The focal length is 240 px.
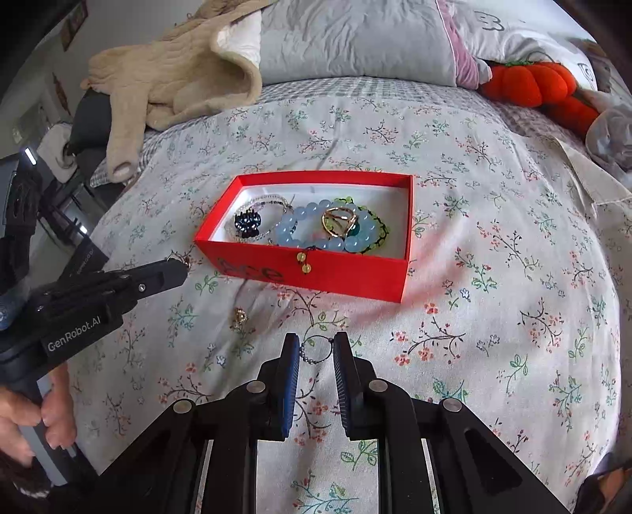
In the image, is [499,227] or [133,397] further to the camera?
[499,227]

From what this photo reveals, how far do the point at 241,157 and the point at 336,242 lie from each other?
33.0cm

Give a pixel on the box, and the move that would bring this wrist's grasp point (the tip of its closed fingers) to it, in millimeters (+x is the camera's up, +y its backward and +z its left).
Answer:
(347, 272), offset (40, -38, -20)

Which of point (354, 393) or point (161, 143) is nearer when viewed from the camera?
point (354, 393)

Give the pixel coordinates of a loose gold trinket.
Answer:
(239, 316)

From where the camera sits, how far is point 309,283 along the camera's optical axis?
198 mm

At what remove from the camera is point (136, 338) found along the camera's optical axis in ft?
0.70

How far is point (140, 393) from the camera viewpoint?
174 mm

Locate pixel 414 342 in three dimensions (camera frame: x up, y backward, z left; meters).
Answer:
(-0.048, -0.166, -0.072)

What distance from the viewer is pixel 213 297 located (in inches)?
8.94

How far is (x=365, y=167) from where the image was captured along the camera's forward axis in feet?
0.92

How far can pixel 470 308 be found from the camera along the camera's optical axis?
167 mm

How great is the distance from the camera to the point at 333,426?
14.4 cm

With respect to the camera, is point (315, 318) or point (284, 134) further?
point (284, 134)

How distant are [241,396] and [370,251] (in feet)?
0.43

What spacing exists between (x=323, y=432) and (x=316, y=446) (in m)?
0.01

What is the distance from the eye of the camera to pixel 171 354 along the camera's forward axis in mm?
199

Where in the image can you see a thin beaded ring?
[307,359]

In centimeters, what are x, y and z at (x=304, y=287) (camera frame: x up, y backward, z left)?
(-0.7, -20.7, 1.1)

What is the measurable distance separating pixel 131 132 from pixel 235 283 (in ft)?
2.79
